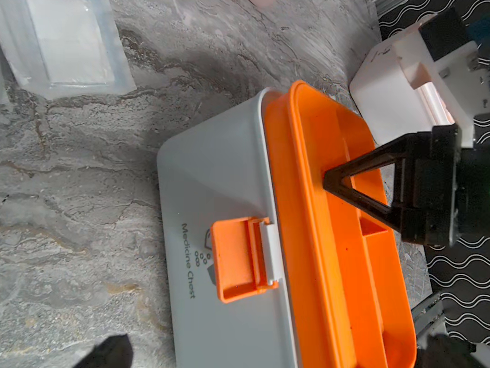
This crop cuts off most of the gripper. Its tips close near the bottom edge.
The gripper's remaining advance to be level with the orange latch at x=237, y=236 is 9.7 centimetres.
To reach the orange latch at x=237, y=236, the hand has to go left.
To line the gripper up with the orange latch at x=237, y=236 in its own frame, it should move 2.7 centimetres left and 3.0 centimetres down.
